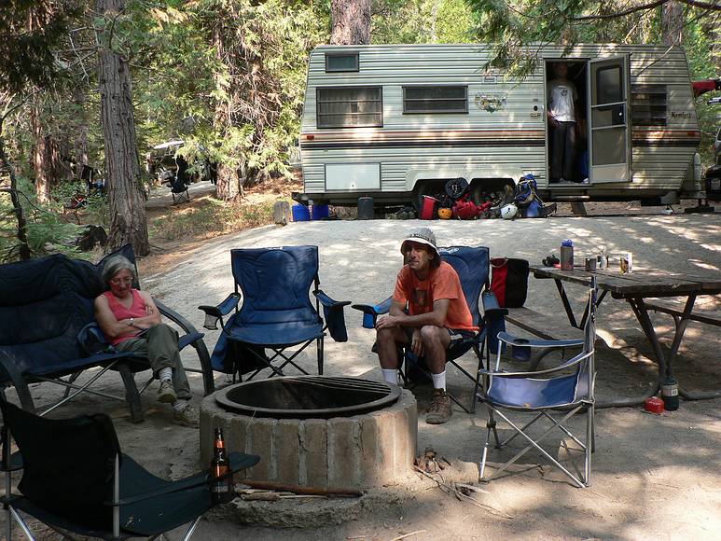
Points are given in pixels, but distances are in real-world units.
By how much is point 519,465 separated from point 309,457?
3.23ft

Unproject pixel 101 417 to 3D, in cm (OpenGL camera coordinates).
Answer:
(-65, -37, -202)

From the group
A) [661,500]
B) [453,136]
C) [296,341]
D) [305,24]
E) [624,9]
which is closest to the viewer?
[661,500]

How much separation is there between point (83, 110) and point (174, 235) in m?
3.41

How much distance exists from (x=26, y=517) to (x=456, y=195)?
8.48 m

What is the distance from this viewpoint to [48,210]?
6.70 m

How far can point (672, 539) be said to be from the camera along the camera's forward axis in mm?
2795

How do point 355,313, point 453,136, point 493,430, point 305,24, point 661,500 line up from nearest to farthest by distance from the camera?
point 661,500, point 493,430, point 355,313, point 453,136, point 305,24

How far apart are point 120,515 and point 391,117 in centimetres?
930

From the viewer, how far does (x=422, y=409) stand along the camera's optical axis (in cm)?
441

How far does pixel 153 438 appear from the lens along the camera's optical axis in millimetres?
3984

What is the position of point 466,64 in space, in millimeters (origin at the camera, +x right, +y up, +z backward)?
(1448, 2801, -10984)

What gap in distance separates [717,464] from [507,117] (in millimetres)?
8113

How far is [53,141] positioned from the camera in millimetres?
18016

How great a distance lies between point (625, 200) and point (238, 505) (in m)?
10.0

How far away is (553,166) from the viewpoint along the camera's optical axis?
11.3 meters

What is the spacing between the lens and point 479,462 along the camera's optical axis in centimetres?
362

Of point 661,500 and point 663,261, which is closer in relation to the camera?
point 661,500

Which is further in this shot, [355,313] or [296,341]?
[355,313]

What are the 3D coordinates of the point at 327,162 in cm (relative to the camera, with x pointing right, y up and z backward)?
(-45, 149, -1113)

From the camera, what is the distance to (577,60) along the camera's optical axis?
10.8 metres

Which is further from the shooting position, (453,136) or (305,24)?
(305,24)

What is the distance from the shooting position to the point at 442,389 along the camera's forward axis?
4.29m
